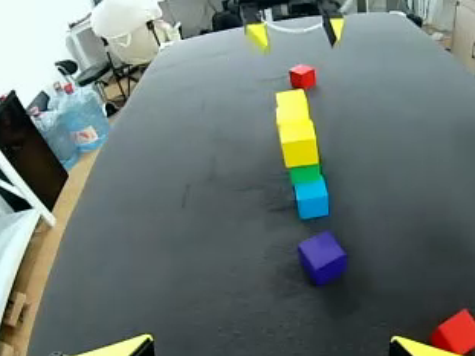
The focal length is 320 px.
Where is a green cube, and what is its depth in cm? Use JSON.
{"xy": [301, 174], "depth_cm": 31.0}
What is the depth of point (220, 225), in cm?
34.3
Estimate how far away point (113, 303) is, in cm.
30.1
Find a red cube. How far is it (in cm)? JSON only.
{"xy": [457, 335], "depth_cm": 20.3}
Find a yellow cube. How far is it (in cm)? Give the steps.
Pixel: (297, 133)
Edge pixels: (295, 121), (301, 165)
Size in the image = sqrt((301 - 295)**2 + (165 - 121)**2) = 44 px
Actual size ~ 4.1 cm
Depth = focal length * actual size / size in the image = 320 * 4.1 / 44 = 29.8 cm
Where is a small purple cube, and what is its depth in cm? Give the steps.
Pixel: (321, 254)
Edge pixels: (313, 238), (333, 279)
Size in the image = sqrt((333 - 313)**2 + (279 - 238)**2) = 46 px
Actual size ~ 4.1 cm
Depth = focal length * actual size / size in the image = 320 * 4.1 / 46 = 28.5 cm
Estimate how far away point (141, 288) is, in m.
0.308
